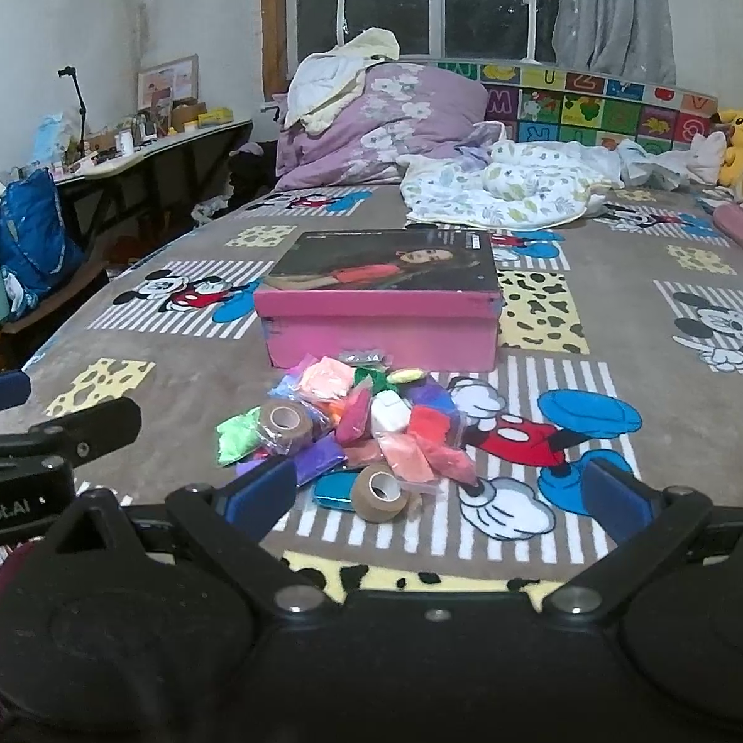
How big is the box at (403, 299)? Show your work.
Real size ≈ 28.9 cm
Edges: (254, 296), (501, 301)
Size in pixels = √((501 − 254)² + (301 − 296)²) = 247 px
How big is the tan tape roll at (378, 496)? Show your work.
Real size ≈ 4.9 cm
Edges: (361, 471), (391, 519)
Size in pixels = √((391 − 361)² + (519 − 471)²) = 57 px
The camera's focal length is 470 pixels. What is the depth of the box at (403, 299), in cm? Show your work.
Depth = focal length × real size ÷ size in pixels = 470 × 28.9 ÷ 247 = 55.0 cm
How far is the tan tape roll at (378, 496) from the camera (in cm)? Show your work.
Depth = focal length × real size ÷ size in pixels = 470 × 4.9 ÷ 57 = 40.4 cm
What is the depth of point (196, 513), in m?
0.077
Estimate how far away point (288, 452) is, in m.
0.415
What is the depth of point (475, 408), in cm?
52.3
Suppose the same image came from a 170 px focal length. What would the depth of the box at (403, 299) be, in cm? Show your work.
Depth = focal length × real size ÷ size in pixels = 170 × 28.9 ÷ 247 = 19.9 cm
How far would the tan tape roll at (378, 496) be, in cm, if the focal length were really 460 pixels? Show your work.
Depth = focal length × real size ÷ size in pixels = 460 × 4.9 ÷ 57 = 39.5 cm
